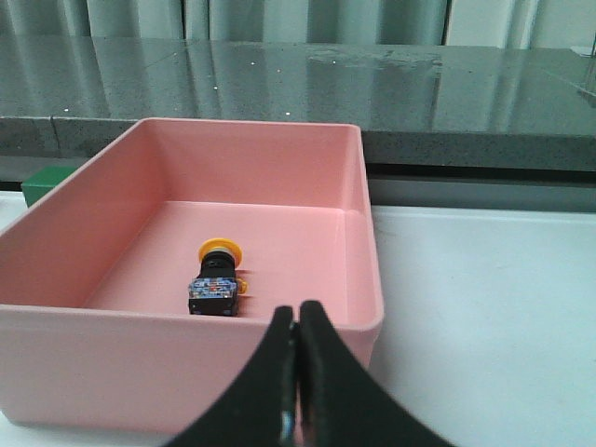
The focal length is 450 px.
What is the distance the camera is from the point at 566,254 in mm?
458

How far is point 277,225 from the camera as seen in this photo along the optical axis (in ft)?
1.630

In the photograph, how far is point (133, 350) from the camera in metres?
0.242

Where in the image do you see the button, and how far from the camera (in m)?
[216,274], 0.370 m

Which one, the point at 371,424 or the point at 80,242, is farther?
the point at 80,242

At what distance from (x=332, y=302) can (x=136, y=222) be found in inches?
9.03

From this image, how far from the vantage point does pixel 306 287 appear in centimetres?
40.1

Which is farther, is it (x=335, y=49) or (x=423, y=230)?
(x=335, y=49)

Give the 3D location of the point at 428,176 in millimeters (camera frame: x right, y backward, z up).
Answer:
(151, -541, 44)

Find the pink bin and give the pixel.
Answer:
(358, 223)

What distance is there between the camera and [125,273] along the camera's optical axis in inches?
16.52

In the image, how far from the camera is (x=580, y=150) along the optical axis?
0.500m

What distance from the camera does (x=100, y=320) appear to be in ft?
0.763

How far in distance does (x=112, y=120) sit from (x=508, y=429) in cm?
48.4

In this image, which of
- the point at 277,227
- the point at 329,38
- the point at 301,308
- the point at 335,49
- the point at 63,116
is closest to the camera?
the point at 301,308

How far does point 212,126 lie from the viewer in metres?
0.501

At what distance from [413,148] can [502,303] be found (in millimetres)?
196

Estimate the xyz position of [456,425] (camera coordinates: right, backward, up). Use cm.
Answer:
(9.7, -28.7, -13.2)

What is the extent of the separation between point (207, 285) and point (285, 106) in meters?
0.309
